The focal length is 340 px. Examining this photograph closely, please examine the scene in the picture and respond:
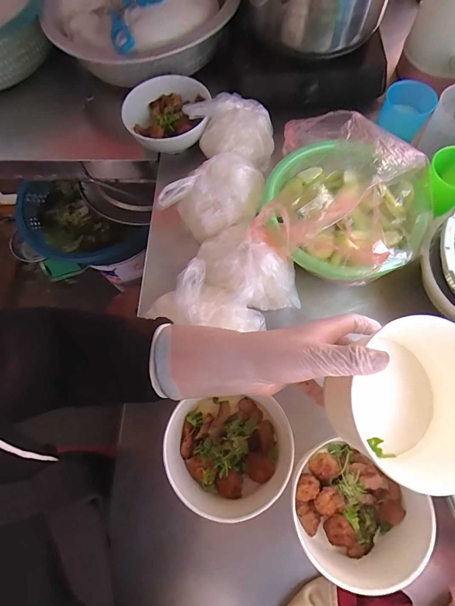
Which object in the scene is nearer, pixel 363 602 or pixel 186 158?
pixel 363 602

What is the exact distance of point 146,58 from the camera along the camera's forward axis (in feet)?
1.82

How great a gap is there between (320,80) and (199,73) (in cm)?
23.2

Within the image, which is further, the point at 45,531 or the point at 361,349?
the point at 361,349

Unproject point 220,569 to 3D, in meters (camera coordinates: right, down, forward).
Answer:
(-0.009, 0.318, 0.406)

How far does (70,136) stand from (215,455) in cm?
70.8

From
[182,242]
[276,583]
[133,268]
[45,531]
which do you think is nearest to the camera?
[45,531]

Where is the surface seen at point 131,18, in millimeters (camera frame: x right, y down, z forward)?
(-162, -480, 575)

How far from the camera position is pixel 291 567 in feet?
1.30

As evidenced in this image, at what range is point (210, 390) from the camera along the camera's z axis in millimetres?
305

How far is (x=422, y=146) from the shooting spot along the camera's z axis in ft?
1.81

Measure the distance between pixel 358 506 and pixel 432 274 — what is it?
0.988 feet

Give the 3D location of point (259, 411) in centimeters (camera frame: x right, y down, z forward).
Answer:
(4.1, 13.9, 43.7)

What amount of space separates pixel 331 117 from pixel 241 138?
14.0 centimetres

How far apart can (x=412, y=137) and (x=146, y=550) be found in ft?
2.31

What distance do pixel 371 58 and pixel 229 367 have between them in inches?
27.21

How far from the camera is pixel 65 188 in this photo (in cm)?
108.6

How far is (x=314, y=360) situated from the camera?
0.27 m

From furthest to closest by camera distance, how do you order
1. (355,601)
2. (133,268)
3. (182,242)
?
(133,268) > (182,242) > (355,601)

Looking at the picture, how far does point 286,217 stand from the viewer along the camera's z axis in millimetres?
427

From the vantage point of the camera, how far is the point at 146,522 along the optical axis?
0.41m

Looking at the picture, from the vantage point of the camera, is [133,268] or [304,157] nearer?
[304,157]

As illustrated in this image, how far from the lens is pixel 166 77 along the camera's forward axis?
589 millimetres
